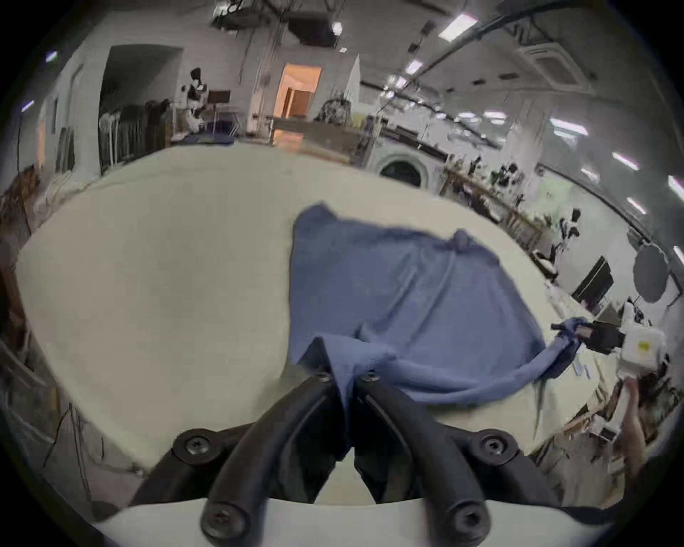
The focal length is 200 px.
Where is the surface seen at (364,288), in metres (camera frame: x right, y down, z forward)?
(0.033, 0.023, 0.307)

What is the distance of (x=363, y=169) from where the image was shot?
146.7cm

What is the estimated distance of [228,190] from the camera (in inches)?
16.17

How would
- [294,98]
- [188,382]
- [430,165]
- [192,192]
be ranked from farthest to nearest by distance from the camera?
[294,98] → [430,165] → [192,192] → [188,382]

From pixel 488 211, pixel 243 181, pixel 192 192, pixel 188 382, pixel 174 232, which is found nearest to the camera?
pixel 188 382

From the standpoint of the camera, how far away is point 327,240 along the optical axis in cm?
36.8

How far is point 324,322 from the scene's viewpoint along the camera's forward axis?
0.811ft

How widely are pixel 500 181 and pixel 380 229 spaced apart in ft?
15.222

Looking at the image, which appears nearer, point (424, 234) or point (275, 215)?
point (275, 215)

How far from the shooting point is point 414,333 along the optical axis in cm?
27.1

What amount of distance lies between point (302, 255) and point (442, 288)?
27.2 cm

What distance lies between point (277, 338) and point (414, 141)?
160.2 centimetres

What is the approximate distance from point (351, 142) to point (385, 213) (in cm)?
119.5

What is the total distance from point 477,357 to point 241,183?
0.637m

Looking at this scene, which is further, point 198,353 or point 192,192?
point 192,192

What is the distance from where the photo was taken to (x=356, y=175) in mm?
822

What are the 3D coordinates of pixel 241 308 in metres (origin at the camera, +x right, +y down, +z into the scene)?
(-0.122, 0.042, 0.223)

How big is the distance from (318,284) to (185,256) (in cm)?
20.8

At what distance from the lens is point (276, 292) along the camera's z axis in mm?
257

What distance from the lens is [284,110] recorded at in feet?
15.562

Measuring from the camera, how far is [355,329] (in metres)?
0.251

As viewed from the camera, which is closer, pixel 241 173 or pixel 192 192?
pixel 192 192

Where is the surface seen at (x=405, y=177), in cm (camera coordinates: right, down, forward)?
(50.9, -78.1, 147.0)
